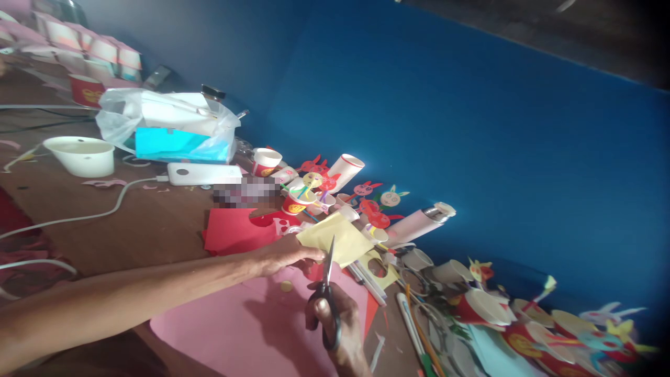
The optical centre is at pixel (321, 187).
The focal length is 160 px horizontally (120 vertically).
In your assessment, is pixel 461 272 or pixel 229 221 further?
pixel 461 272

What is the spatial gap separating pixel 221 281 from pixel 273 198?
31.4 cm

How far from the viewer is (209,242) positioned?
29.2 cm

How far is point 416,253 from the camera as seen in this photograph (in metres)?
0.461

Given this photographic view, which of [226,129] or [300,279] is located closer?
[300,279]

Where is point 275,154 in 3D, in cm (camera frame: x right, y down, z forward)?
(-13.6, -13.2, 48.9)

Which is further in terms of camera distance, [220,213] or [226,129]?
[226,129]

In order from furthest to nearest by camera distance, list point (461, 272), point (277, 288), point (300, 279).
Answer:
point (461, 272)
point (300, 279)
point (277, 288)

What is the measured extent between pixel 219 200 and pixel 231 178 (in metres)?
0.074

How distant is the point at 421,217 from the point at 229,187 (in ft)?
1.583

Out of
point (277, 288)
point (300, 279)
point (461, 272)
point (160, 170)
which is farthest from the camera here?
point (461, 272)

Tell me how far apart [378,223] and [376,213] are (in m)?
0.034

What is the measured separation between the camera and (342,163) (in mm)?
437

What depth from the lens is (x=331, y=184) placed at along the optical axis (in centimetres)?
46.4

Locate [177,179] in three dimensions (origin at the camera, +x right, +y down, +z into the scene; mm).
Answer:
(-306, -25, 350)

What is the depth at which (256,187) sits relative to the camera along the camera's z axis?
0.454m

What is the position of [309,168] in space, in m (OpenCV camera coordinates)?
(-0.038, -0.090, 0.550)

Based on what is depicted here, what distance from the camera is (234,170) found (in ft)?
1.452

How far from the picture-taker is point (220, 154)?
0.447m

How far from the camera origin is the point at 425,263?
1.464ft

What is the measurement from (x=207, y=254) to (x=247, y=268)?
0.122 metres

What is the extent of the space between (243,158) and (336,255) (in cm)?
53.2

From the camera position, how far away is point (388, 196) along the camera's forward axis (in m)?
0.480
